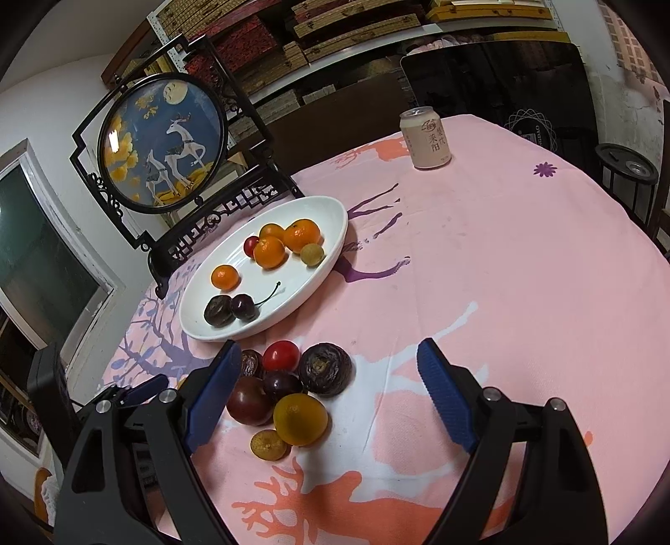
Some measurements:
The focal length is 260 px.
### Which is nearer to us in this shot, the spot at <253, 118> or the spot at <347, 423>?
the spot at <347, 423>

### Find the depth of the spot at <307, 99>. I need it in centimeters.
~101.3 centimeters

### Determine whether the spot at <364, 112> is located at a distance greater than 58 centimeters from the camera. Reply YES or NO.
YES

